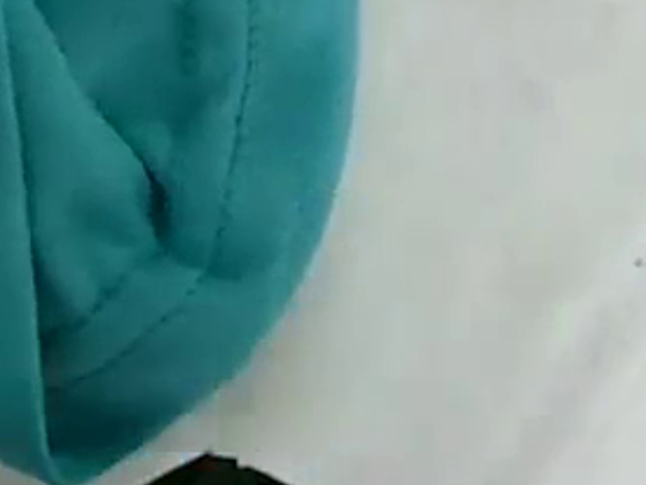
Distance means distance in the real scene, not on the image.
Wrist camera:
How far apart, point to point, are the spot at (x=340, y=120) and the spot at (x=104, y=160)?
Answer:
~2.6 cm.
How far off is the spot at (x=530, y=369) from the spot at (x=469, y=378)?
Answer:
~0.7 cm.
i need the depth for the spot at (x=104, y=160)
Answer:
~11.6 cm.
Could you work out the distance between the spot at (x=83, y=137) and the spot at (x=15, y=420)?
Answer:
~3.2 cm.
